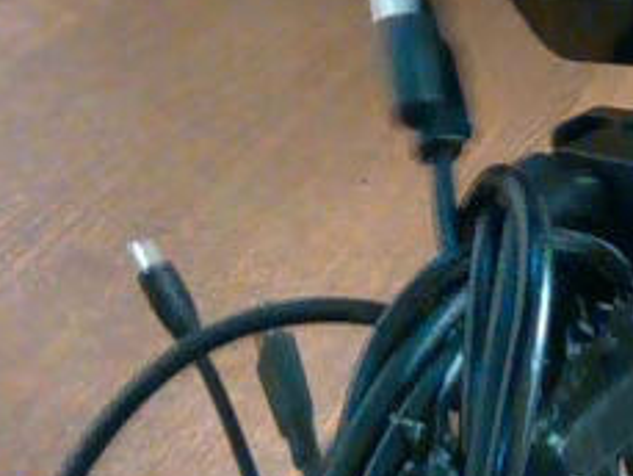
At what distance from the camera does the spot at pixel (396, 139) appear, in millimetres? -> 532 millimetres
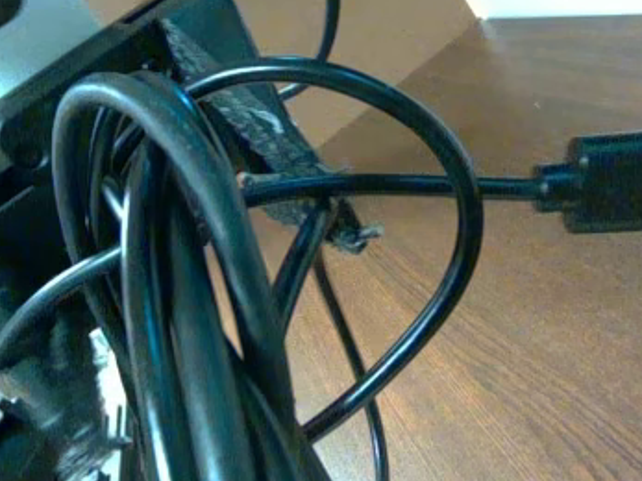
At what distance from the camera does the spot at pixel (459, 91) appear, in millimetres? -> 856 millimetres
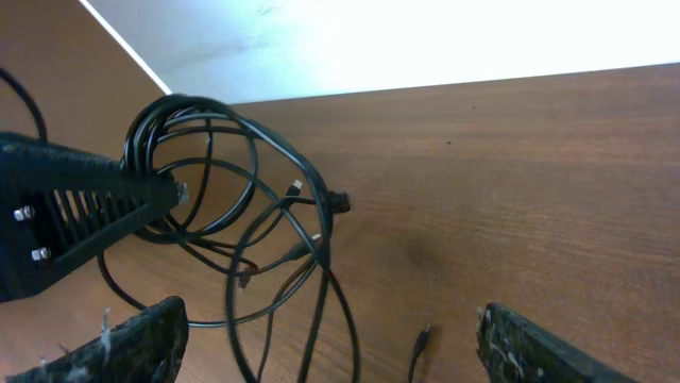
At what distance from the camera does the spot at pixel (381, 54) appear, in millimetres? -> 531 millimetres
